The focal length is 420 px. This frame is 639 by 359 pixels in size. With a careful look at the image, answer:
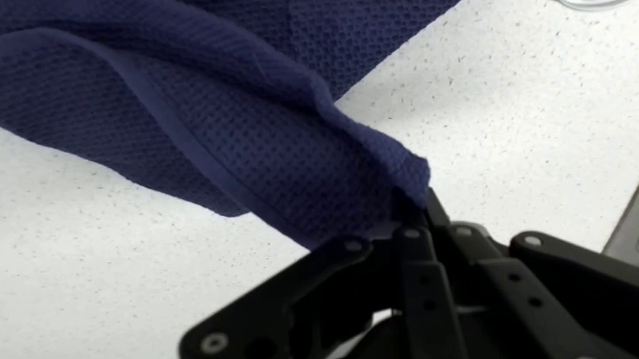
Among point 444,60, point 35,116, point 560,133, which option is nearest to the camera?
point 35,116

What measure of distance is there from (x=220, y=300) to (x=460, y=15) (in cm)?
33.9

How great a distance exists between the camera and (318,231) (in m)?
0.168

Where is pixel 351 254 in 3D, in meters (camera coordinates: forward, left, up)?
(0.116, -0.009, -0.021)

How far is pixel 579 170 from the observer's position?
1.136 ft

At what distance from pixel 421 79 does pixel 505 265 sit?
182 mm

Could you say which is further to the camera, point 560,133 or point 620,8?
point 560,133

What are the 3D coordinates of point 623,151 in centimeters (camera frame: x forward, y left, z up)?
(33.6, -25.1, 2.3)

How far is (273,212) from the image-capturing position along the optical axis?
6.65 inches

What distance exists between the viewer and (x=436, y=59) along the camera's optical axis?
251 millimetres

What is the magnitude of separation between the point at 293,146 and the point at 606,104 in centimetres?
25.5

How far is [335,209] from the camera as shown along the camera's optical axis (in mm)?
168

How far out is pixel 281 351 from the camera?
3.45 inches

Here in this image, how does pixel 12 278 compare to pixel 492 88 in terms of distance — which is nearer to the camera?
pixel 492 88

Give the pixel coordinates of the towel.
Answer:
(226, 112)

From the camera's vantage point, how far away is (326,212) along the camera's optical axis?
0.552 feet

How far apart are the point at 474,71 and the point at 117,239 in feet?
0.949

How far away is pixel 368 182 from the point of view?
0.167 meters
